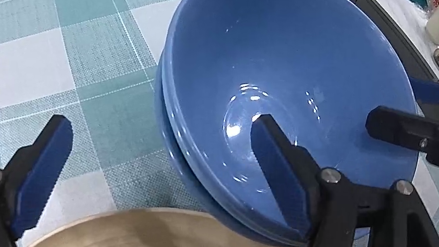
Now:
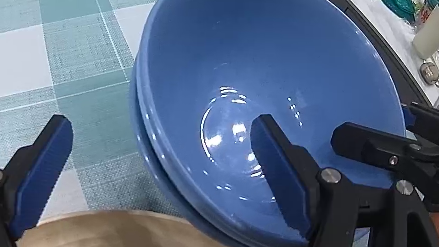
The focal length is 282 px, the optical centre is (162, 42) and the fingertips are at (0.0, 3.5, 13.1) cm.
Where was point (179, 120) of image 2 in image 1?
[202, 117]
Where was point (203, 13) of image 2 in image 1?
[224, 13]
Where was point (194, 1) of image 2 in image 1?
[213, 3]
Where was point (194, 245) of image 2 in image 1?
[218, 238]
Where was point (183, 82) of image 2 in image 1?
[205, 80]
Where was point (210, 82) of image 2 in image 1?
[230, 80]
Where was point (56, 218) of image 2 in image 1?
[87, 219]
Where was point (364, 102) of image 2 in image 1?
[379, 95]
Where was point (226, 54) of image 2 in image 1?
[245, 52]
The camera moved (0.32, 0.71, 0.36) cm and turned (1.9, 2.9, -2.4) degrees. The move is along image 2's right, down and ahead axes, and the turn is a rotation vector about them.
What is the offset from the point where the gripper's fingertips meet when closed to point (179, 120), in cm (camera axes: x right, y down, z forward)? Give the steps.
In image 1: (202, 117)
Lens distortion: too large to triangulate
Depth ~ 14.7 cm
Right of the camera = (x - centre x) * depth / focal length = (179 - 162) * 14.7 / 282 = 0.9 cm
Down from the camera = (y - centre y) * depth / focal length = (120 - 42) * 14.7 / 282 = 4.1 cm
Offset = (right, down, depth) - fingertips = (0.9, 4.1, 14.7) - (0.0, 3.5, 13.1) = (0.9, 0.6, 1.6) cm
Between the fingers? maybe
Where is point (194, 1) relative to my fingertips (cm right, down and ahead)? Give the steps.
In image 1: (213, 3)
Lens distortion: small
Corrected for the turn = (213, 3) rotated by (-1.9, -2.9, 2.4) degrees = (200, 15)
Shift in y = 15 - 1 = 14 px
Pixels from centre = 15 - 42 = -27 px
Depth = (focal length * move down - pixels from centre * move ahead) / shift = (282 * 0.71 - (-27) * 0.36) / 14 = (200.22 - (-9.72)) / 14 = 209.94 / 14 = 15.0 cm
Right of the camera = (x - centre x) * depth / focal length = (194 - 162) * 15.0 / 282 = 1.7 cm
Down from the camera = (y - centre y) * depth / focal length = (1 - 42) * 15.0 / 282 = -2.2 cm
Offset = (right, down, depth) - fingertips = (1.7, -2.2, 15.0) - (0.0, 3.5, 13.1) = (1.7, -5.7, 1.9) cm
Between the fingers? no
